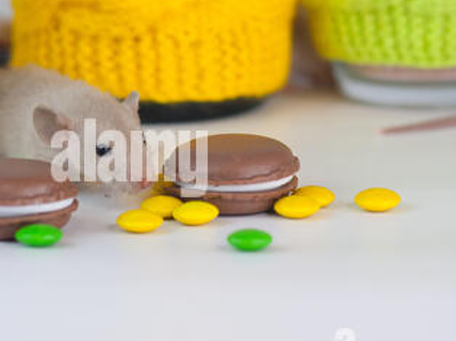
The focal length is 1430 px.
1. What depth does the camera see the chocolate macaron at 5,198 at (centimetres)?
40.6
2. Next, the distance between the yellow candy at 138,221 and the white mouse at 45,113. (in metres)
0.068
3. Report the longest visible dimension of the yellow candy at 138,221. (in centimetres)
1.3
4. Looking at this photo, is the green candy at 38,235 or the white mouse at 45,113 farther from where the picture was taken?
white mouse
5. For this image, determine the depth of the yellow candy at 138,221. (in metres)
0.418
